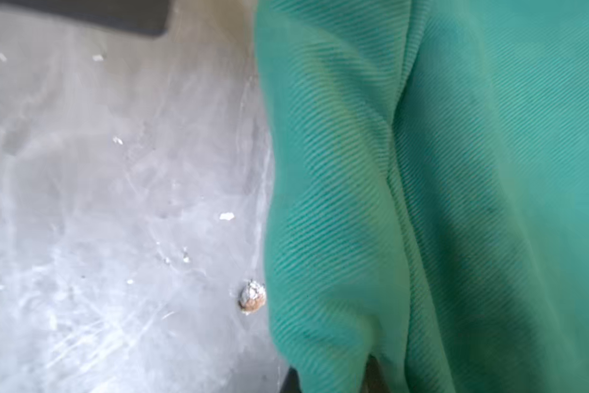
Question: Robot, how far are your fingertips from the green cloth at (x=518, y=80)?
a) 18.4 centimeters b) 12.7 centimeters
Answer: b

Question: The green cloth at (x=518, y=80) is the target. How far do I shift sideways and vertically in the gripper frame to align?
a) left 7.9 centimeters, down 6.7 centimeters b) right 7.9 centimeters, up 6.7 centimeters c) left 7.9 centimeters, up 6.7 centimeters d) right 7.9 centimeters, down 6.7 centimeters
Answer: b

